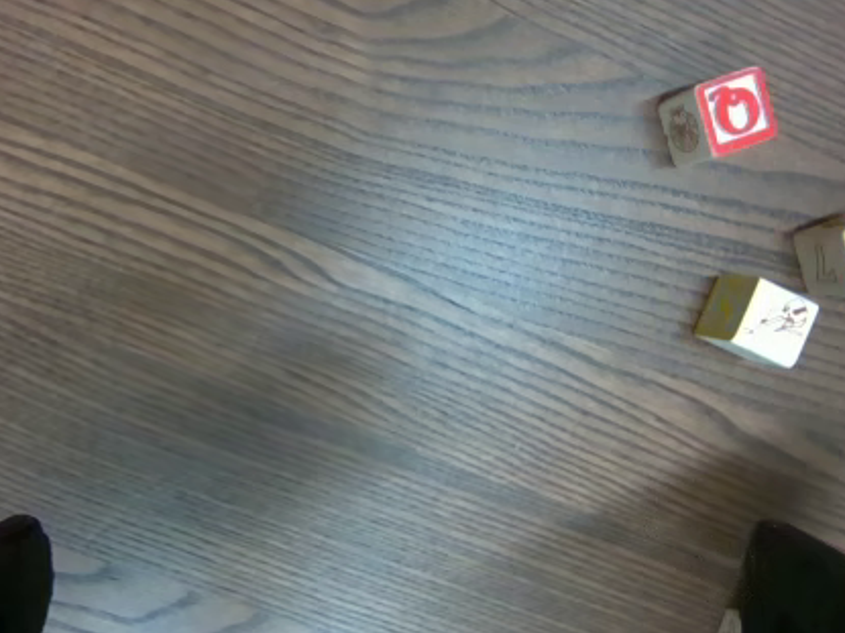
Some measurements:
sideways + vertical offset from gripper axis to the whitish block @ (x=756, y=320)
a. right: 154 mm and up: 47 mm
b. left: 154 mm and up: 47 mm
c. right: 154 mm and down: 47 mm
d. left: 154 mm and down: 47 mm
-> c
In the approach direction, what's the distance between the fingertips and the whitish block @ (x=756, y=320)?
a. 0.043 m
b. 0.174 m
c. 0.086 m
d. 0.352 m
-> b
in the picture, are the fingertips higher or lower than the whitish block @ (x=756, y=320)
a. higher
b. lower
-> b
